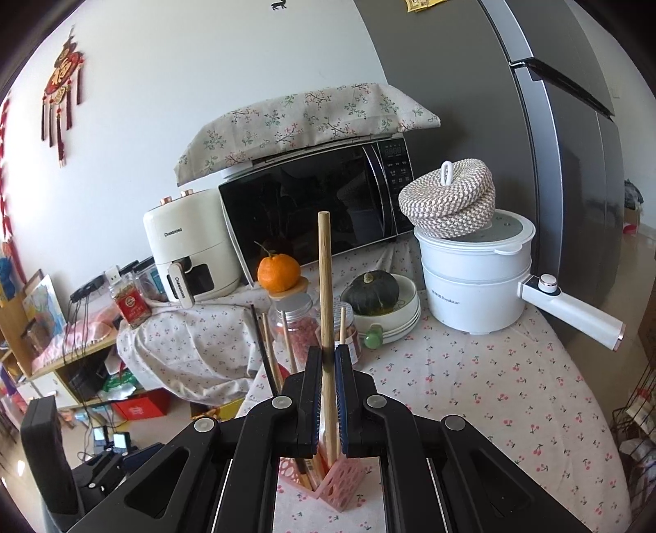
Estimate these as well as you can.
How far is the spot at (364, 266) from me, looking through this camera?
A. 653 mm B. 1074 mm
A.
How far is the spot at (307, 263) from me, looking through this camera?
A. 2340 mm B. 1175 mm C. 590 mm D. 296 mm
C.
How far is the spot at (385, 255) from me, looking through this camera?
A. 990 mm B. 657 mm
B.
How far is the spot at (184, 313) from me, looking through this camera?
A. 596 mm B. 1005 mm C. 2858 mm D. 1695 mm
A.
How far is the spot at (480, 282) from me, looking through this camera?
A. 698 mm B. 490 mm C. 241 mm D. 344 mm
D.
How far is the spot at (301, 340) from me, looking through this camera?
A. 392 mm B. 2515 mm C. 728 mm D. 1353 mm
A.
